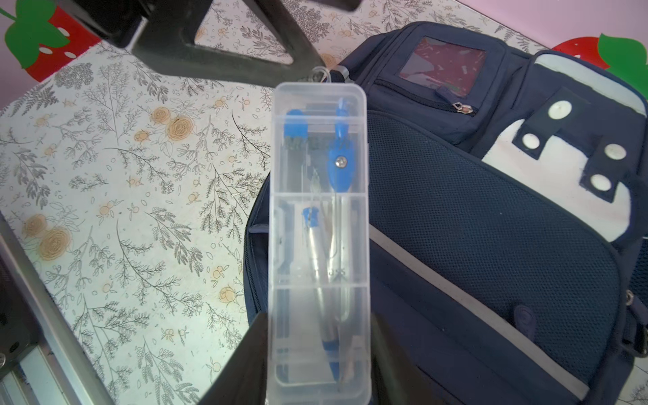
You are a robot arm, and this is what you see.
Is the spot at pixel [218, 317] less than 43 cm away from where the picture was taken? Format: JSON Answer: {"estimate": true}
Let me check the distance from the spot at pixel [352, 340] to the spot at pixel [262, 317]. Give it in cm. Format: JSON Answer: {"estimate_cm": 3.5}
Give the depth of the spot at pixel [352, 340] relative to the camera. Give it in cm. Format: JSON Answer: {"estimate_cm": 8.3}
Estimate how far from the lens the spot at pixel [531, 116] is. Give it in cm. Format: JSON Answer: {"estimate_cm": 20.6}
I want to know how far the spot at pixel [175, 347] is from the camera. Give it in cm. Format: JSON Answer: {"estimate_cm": 24.5}
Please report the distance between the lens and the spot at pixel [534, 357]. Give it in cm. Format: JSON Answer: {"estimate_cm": 14.4}
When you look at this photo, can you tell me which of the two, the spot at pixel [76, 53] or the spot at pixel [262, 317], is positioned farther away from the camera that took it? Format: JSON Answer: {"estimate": "spot at pixel [76, 53]"}
